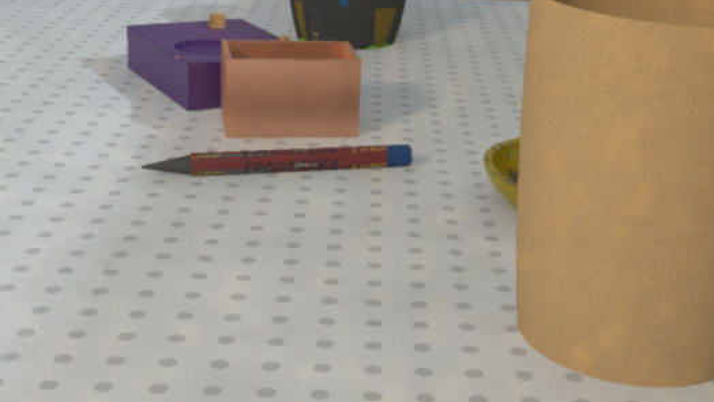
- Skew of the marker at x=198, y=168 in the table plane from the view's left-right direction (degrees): 15 degrees
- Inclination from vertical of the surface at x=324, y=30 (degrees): 13 degrees
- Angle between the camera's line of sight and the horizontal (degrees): 21 degrees
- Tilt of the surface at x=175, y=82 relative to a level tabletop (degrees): 90 degrees
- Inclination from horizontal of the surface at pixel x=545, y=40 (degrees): 90 degrees
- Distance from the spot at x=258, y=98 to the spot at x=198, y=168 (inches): 3 inches
